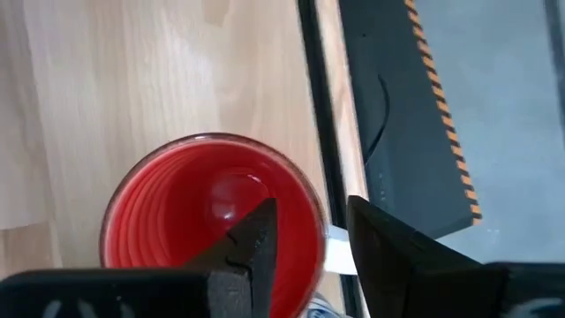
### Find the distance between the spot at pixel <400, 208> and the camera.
Approx. 41 inches

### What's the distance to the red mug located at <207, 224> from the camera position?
Approx. 7 inches

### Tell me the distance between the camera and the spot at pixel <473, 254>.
Approx. 46 inches

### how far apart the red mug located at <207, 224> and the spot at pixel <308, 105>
Approx. 5 inches

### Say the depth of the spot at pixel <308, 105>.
Approx. 9 inches

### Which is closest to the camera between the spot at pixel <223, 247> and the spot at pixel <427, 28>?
The spot at pixel <223, 247>

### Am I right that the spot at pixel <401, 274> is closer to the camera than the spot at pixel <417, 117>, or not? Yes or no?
Yes

